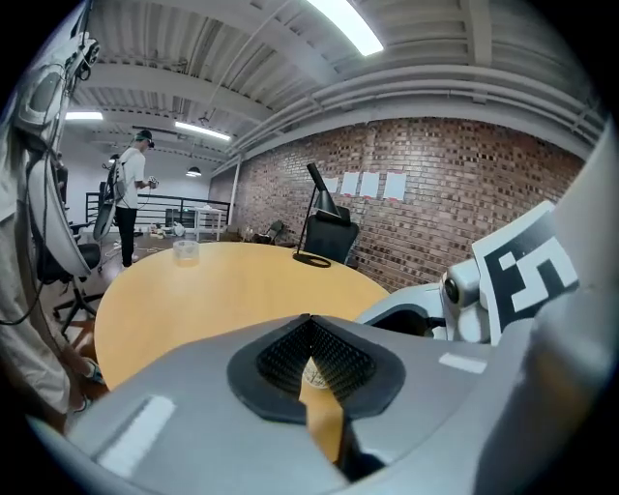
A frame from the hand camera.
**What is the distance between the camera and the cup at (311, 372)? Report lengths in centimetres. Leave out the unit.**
18.0

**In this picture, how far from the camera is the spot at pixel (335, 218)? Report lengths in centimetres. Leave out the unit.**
139.2

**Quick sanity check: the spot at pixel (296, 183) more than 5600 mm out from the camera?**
No.

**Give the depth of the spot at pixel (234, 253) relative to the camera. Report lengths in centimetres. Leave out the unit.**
68.5

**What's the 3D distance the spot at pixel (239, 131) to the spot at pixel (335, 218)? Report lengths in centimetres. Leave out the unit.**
386.0

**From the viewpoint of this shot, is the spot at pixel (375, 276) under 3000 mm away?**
Yes.

